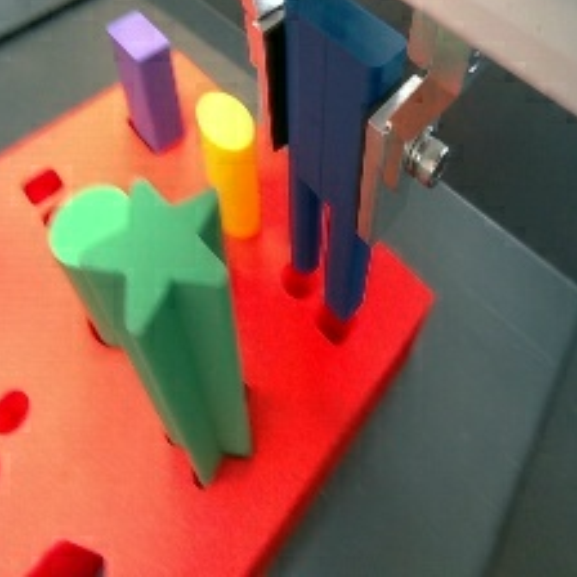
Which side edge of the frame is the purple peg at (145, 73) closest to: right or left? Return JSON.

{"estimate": "left"}

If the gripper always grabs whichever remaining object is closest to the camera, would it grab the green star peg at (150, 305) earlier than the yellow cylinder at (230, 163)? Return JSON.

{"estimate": "yes"}

